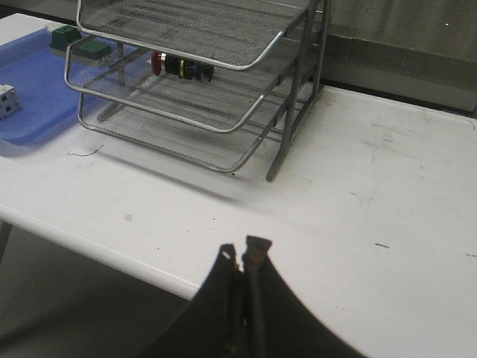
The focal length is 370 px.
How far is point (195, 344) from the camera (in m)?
0.065
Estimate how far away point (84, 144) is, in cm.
52.2
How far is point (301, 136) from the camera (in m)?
0.565
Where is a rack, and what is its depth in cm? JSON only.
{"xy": [258, 42], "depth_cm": 41.4}
